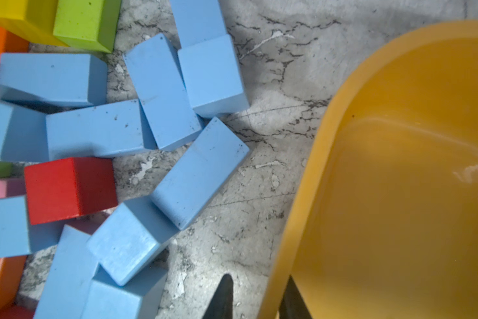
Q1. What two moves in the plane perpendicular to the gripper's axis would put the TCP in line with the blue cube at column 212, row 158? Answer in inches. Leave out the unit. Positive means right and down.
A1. [-1.1, -1.3]

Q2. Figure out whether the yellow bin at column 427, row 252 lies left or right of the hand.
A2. right

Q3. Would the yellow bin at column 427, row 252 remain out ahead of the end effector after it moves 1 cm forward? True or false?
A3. True

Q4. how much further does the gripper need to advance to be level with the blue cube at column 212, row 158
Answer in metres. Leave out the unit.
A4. 0.053

